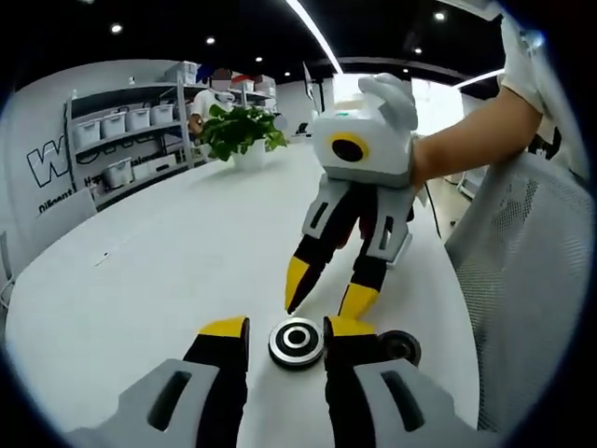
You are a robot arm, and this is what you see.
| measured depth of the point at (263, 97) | 142.4 in |
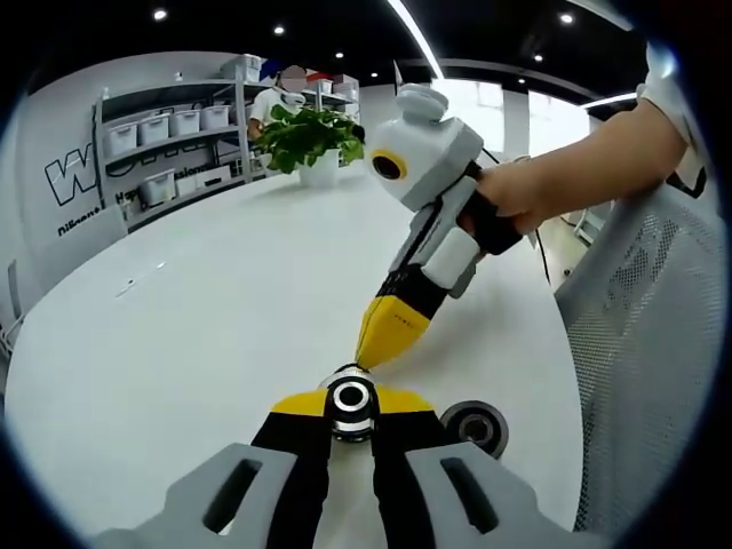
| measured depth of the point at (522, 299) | 8.5 in |
